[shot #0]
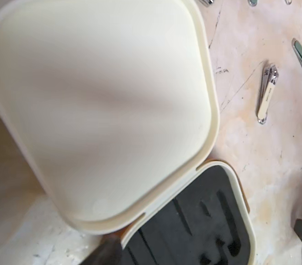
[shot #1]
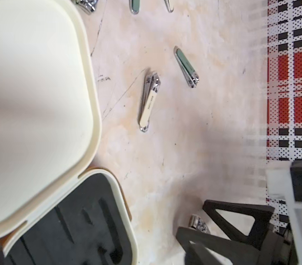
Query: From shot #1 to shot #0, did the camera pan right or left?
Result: left
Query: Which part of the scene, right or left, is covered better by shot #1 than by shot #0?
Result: right
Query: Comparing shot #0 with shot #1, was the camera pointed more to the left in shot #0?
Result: yes
